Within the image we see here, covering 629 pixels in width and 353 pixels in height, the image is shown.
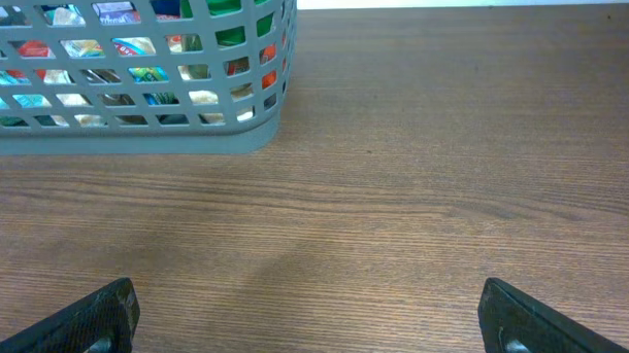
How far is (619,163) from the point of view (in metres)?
0.298

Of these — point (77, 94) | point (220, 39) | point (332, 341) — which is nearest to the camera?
point (332, 341)

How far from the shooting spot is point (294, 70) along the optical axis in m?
0.427

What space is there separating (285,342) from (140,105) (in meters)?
0.218

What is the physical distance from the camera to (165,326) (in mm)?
219

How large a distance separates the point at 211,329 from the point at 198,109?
170mm

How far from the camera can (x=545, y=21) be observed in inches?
19.33

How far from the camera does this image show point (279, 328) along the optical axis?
21.6 centimetres

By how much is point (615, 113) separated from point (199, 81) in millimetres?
406

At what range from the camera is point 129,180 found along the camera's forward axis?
0.309 metres

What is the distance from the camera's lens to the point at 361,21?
0.517m

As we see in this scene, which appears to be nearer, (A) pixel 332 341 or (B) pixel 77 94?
(A) pixel 332 341

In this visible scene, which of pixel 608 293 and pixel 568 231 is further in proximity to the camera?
pixel 568 231

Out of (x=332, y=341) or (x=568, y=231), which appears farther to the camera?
(x=568, y=231)

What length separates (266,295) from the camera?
231mm

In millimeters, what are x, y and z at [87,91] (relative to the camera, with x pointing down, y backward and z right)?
(-68, -262, -181)

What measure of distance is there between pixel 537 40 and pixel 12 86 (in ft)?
1.928

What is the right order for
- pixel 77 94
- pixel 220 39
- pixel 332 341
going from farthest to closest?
1. pixel 77 94
2. pixel 220 39
3. pixel 332 341

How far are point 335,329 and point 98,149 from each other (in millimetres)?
288

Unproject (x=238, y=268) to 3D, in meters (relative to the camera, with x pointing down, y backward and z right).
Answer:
(0.067, -0.246, -0.056)

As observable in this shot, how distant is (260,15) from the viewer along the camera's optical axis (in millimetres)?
232

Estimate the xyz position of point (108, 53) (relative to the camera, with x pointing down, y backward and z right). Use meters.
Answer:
(-0.087, -0.229, -0.144)

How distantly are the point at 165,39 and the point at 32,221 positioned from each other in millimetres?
201
